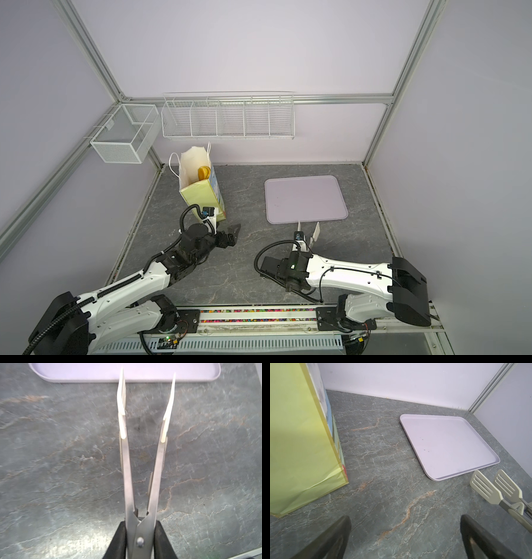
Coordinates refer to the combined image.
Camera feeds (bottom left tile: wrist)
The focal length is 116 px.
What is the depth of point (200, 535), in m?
0.211
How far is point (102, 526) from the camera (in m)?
0.181
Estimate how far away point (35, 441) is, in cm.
18.1
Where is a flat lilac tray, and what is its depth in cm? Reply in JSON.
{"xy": [79, 378], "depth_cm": 20.8}
